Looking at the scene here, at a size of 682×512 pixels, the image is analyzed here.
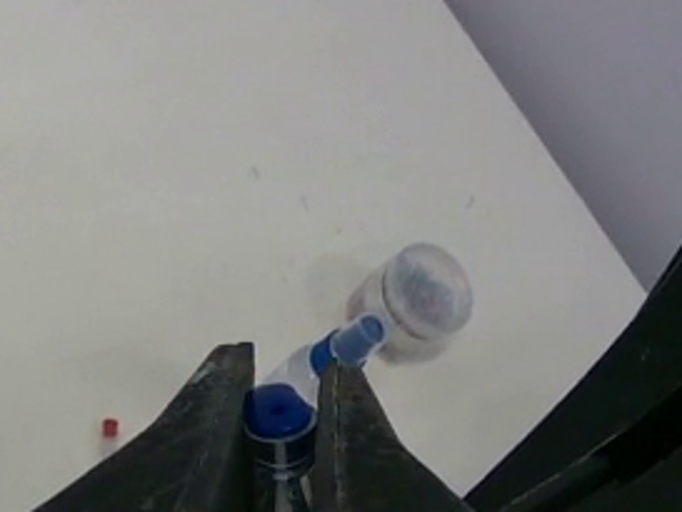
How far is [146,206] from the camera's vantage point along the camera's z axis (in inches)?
22.44

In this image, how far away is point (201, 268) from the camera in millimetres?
567

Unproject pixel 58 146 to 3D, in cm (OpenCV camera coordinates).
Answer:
(-16.1, -6.3, 56.0)

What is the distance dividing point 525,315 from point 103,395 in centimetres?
32.1

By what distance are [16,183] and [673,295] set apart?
423 millimetres

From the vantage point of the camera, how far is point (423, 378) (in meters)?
0.612

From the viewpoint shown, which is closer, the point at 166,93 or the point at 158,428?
the point at 158,428

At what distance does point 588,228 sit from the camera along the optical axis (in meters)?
0.787

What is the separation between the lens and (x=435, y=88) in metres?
0.778

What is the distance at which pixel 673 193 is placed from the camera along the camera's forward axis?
792mm

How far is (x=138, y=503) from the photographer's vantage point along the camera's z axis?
0.288 ft

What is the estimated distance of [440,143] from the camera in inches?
29.35

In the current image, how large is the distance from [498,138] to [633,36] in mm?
135

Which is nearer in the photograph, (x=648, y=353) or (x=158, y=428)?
(x=158, y=428)

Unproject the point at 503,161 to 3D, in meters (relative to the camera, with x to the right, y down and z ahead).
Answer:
(0.127, -0.074, 0.774)

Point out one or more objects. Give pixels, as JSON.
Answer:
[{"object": "tiny clear bottle", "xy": [408, 300]}]

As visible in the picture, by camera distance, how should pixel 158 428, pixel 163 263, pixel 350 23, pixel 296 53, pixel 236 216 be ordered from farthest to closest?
pixel 350 23, pixel 296 53, pixel 236 216, pixel 163 263, pixel 158 428

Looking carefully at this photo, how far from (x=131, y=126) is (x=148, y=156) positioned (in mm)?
23
